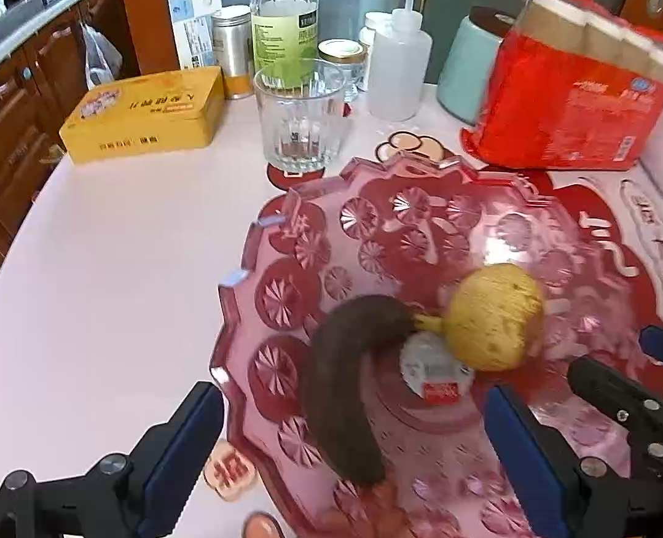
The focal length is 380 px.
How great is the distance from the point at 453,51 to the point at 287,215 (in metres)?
0.311

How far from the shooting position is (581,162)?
0.369 m

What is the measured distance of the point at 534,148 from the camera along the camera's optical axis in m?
0.345

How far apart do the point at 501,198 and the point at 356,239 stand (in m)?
0.118

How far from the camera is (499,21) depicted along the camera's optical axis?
32.3 centimetres

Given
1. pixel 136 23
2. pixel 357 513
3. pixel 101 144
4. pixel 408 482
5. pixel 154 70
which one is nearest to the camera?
pixel 357 513

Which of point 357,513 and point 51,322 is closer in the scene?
point 357,513

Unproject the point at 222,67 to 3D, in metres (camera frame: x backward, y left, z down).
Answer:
(-0.389, 0.130, -0.239)

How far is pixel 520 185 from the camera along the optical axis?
26.1 cm

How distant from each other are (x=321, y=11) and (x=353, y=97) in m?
0.137

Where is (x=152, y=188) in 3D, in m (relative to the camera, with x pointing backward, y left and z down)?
(-0.337, 0.177, -0.080)

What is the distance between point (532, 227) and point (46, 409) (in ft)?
1.324

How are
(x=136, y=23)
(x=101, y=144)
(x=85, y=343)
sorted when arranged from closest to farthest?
1. (x=85, y=343)
2. (x=101, y=144)
3. (x=136, y=23)

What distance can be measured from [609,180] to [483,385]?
0.361 meters

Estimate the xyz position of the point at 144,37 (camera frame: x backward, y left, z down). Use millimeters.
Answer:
(-394, 255, -315)

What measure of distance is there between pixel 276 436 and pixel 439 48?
50.8 cm

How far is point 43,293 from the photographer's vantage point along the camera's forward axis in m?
0.269

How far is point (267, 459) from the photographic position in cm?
15.7

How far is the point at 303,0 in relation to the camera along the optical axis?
32.1 centimetres

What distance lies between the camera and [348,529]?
0.142 m

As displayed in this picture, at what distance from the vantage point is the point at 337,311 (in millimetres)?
228

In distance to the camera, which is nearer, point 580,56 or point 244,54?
point 580,56

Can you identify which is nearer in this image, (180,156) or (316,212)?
(316,212)
